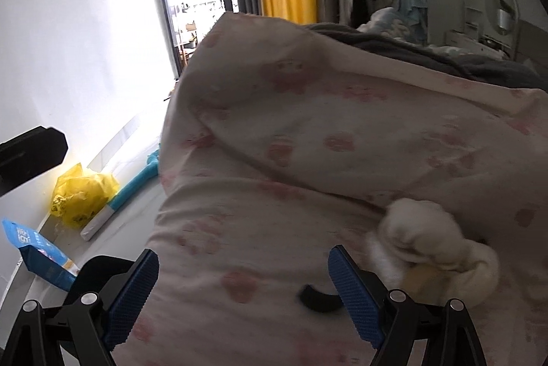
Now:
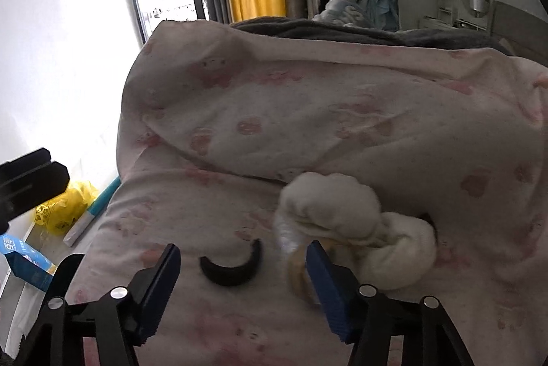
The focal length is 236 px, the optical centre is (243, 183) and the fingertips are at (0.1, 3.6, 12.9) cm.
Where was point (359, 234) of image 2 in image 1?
[448, 260]
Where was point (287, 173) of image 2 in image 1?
[377, 195]
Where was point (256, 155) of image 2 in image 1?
[348, 174]
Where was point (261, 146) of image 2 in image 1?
[353, 165]
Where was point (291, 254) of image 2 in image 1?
[399, 281]
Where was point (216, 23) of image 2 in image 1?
[292, 24]
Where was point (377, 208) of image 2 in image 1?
[461, 236]
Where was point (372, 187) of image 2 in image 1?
[453, 215]
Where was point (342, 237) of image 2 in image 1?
[434, 262]
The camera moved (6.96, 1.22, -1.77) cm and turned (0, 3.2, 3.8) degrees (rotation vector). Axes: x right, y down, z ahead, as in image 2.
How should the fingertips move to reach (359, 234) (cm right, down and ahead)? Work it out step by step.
Same point in image 1: (448, 260)
Lens distortion: too large to triangulate
Depth by eye ≈ 13.8 cm
Right of the camera ≈ 7.6 cm
Down from the camera ≈ 3.3 cm
Offset = (right, down, depth) - fingertips = (7.6, 3.3, 13.8) - (0.1, 3.6, 12.9) = (7.5, -0.3, 0.9) cm
Would the fingertips close on that exact spot? no
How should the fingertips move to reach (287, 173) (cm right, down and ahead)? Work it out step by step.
Same point in image 1: (377, 195)
Lens distortion: too large to triangulate
Depth by eye ≈ 20.8 cm
Right of the camera = (x - centre x) · depth / focal length = (287 - 243) · 20.8 / 236 = 3.9 cm
Down from the camera = (y - centre y) · depth / focal length = (173 - 183) · 20.8 / 236 = -0.9 cm
Offset = (right, down, depth) - fingertips = (3.9, -0.9, 20.8) - (0.1, 3.6, 12.9) = (3.8, -4.5, 7.9) cm
Would the fingertips close on that exact spot? no
